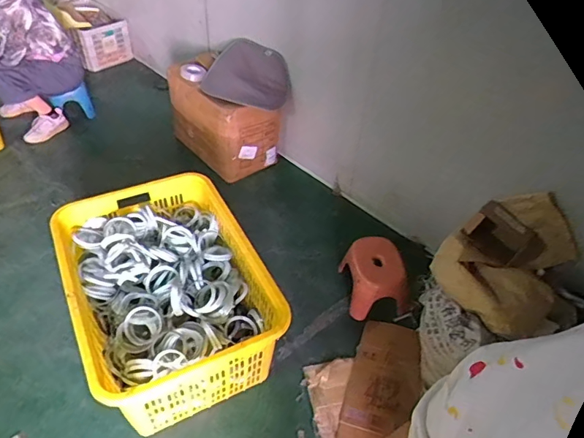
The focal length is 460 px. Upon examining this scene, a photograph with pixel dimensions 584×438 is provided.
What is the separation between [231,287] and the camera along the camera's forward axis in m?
1.483

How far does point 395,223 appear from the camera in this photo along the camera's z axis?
1.831 m

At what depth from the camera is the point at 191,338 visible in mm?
1408

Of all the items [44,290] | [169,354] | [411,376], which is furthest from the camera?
[44,290]

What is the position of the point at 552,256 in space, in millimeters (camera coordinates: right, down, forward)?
(837, 120, 1461)

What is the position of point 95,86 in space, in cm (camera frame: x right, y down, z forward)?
(-106.8, -71.8, 249.9)

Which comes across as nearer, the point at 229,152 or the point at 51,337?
the point at 51,337

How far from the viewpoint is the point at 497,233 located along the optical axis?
1.450m

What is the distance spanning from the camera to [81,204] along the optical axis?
1555 millimetres

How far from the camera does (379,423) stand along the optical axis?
141.4cm

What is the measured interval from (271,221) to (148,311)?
673mm

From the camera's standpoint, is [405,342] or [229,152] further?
[229,152]

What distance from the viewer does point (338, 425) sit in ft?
4.691

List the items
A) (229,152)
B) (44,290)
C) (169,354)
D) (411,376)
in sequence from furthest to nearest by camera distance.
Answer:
(229,152)
(44,290)
(411,376)
(169,354)

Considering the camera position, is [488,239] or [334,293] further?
[334,293]

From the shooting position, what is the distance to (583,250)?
4.701ft

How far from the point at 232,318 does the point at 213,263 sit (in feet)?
0.639

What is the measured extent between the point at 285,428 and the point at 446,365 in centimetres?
54.0

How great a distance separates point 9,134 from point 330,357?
5.987 ft

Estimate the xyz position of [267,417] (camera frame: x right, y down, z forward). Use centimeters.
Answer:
(-7.9, 63.5, 145.2)

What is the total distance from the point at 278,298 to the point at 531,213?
0.841 metres

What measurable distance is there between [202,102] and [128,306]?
912mm

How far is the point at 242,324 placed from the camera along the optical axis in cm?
152.5
